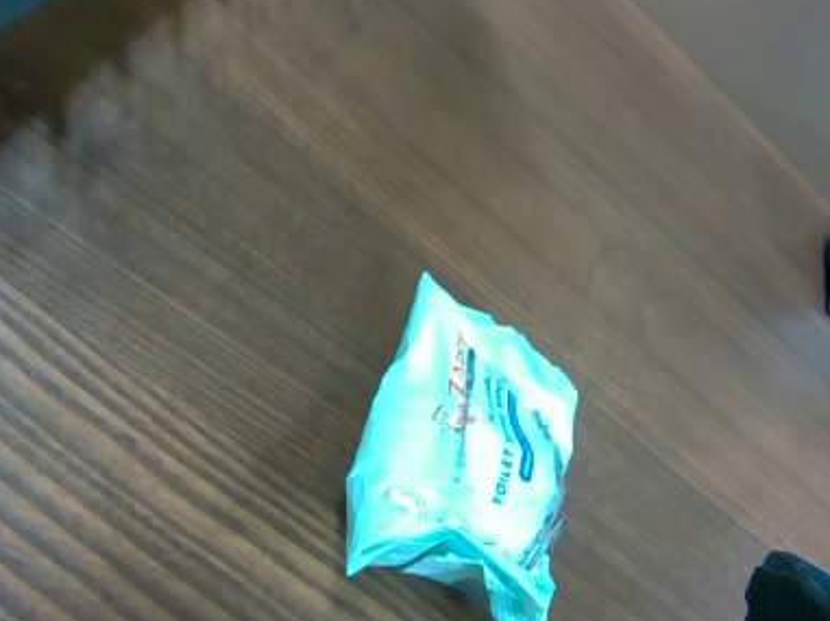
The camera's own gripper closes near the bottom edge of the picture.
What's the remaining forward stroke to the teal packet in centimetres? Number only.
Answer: 10.1
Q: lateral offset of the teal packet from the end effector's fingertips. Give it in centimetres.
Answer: right by 2.2
